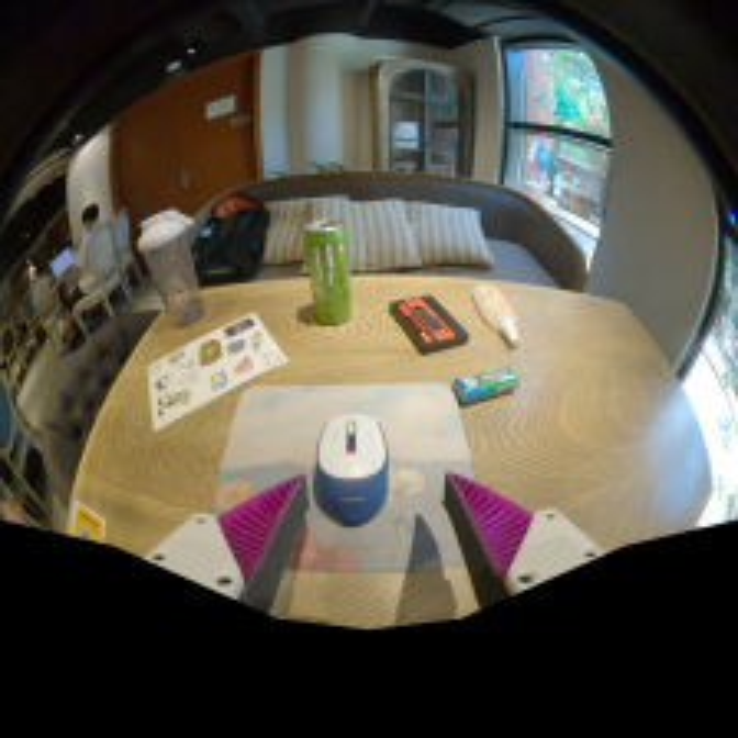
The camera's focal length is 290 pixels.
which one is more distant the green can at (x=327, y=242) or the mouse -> The green can
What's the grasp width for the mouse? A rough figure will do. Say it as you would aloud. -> Six centimetres
